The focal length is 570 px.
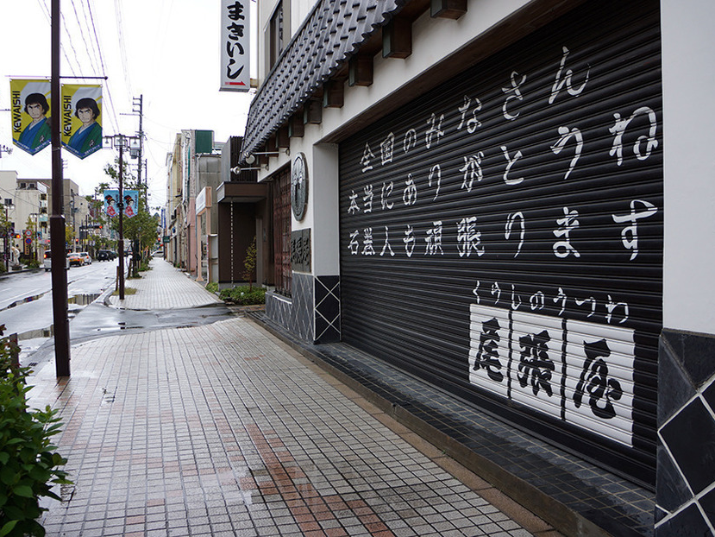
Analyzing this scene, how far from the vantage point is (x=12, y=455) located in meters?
3.09

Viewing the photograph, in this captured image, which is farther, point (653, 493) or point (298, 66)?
point (298, 66)

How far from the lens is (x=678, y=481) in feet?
10.3

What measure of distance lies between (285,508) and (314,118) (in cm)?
716

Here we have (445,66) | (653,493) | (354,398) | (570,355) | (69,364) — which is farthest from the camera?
(69,364)

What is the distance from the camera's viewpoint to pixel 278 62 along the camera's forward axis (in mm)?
11819

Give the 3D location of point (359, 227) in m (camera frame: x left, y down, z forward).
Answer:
(-0.03, -0.69, 9.51)

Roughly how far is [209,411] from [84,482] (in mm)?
2118

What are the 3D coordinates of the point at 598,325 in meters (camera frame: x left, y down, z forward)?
(-1.82, 0.43, 4.34)

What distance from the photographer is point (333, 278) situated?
10.2 metres

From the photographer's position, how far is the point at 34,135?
11144mm

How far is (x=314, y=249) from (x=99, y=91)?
566 cm

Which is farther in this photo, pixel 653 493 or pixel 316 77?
pixel 316 77

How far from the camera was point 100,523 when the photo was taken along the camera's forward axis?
3.91 metres

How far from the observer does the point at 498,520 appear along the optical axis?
3.97 meters

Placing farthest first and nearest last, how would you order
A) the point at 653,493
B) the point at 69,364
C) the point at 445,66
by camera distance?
the point at 69,364 > the point at 445,66 > the point at 653,493

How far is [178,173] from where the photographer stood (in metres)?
66.1

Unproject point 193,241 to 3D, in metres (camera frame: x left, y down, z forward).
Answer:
(11.83, -1.96, 40.70)

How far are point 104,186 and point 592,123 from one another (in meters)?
34.6

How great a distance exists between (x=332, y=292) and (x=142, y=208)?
36.2 meters

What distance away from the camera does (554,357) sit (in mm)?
4839

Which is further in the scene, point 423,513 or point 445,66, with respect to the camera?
point 445,66

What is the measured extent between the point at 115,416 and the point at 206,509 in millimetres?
2863
